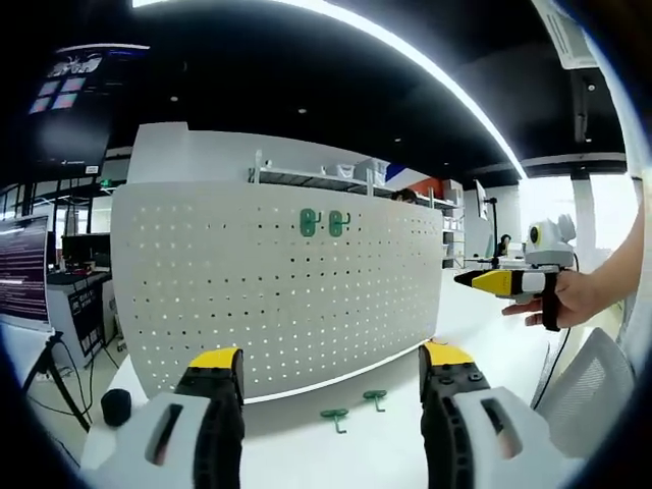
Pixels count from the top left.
[request] Which is farther from the spot the photo was taken from, the surface at (425, 107) or the surface at (160, 336)?
[reply] The surface at (425, 107) is more distant.
[request] Need depth of the surface at (479, 120) from the camera.
[reply] Looks like 1.92 m.
[request] Depth check: which is nearer the camera, the surface at (359, 90) or the surface at (435, 213)?
[reply] It's the surface at (435, 213).
[request] Pick the nearer of the surface at (337, 357) and the surface at (209, 172).
[reply] The surface at (337, 357), I think.
[request] What's the length of the vector from the surface at (479, 120) to the surface at (209, 172)?
[reply] That's roughly 3.58 m.
